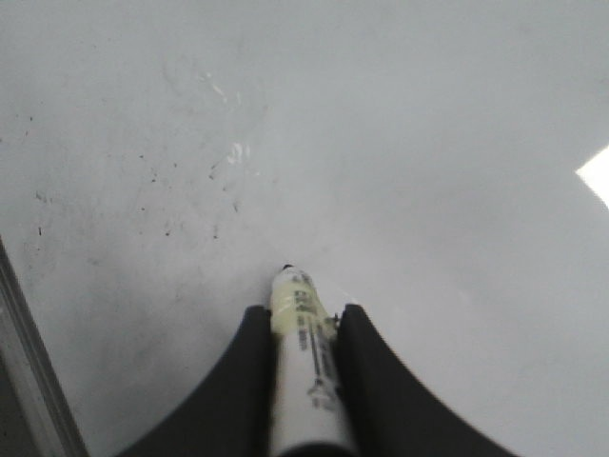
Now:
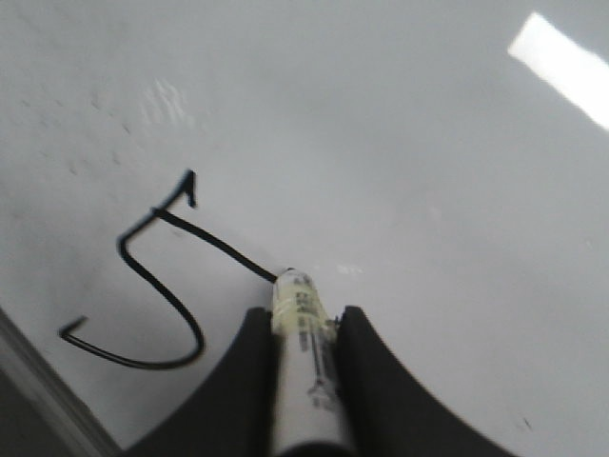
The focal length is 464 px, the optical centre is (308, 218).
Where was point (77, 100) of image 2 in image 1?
[191, 161]
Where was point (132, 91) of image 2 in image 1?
[250, 166]
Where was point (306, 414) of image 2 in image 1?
moved
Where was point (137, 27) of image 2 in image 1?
[273, 104]
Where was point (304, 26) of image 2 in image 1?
[452, 145]
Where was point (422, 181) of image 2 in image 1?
[557, 351]
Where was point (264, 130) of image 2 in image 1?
[380, 243]
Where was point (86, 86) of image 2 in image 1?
[204, 149]
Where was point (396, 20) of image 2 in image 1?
[560, 164]
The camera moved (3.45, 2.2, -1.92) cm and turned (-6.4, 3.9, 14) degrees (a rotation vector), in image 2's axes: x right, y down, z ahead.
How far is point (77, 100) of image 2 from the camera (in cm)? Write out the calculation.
Match in image 1: (191, 161)
Lens distortion: small
With the camera's turn undone = (191, 161) rotated by (6.4, -3.9, -14) degrees = (137, 142)
Shift in x = 137 − 77 = 60 px
Pixels from centre = 137 − 308 = -171 px
Depth = (focal length × move right − pixels from centre × move ahead) / shift = (464 × 3.45 − (-171) × (-1.92)) / 60 = (1600.8 − 328.32) / 60 = 1272.48 / 60 = 21.2 cm
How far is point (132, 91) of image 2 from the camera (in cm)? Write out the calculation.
Match in image 1: (250, 166)
Lens distortion: small
With the camera's turn undone = (250, 166) rotated by (6.4, -3.9, -14) degrees = (199, 132)
Shift in x = 199 − 132 = 67 px
Pixels from centre = 199 − 308 = -109 px
Depth = (focal length × move right − pixels from centre × move ahead) / shift = (464 × 3.45 − (-109) × (-1.92)) / 67 = (1600.8 − 209.28) / 67 = 1391.52 / 67 = 20.8 cm
